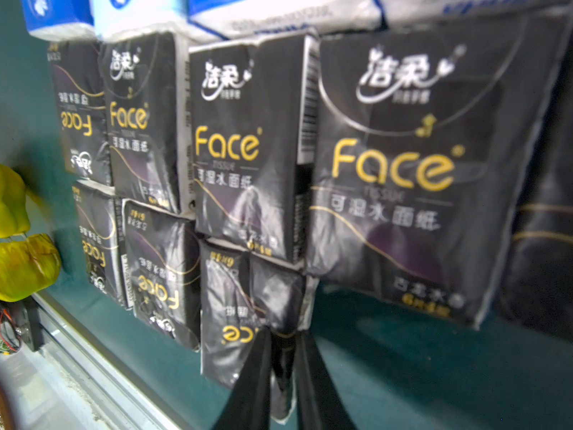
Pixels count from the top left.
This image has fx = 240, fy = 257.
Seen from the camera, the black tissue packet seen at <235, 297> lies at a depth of 3.5 inches.
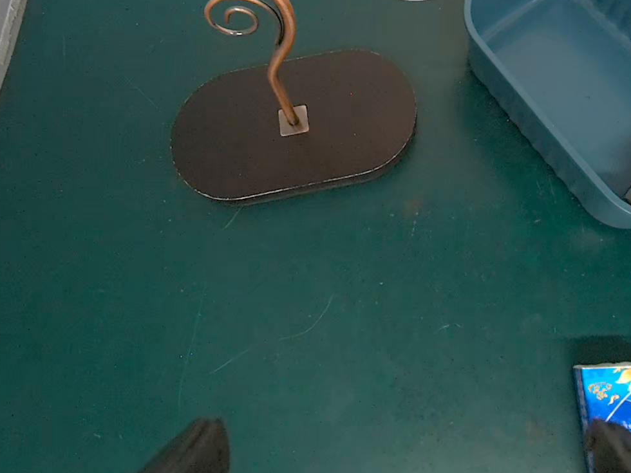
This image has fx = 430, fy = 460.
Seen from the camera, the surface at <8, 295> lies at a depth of 17.0 inches.
